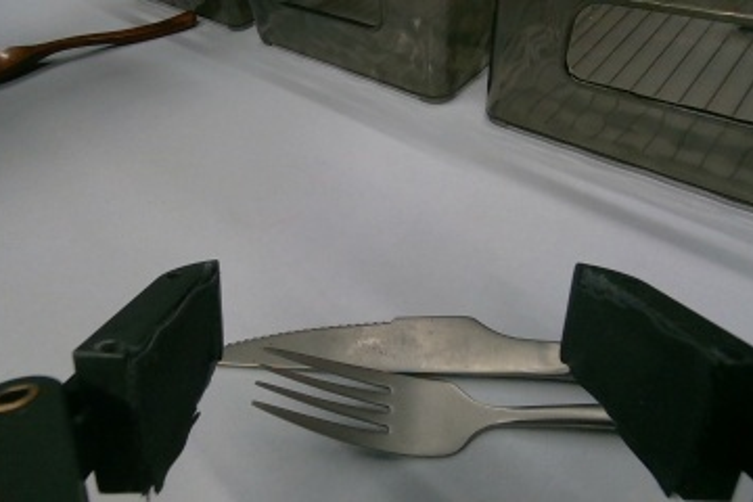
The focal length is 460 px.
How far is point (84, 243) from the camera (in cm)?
20.2
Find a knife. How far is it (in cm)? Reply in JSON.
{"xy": [429, 346], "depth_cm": 14.5}
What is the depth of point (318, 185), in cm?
20.3
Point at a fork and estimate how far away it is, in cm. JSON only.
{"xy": [425, 419], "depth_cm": 13.1}
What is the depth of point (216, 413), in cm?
14.2
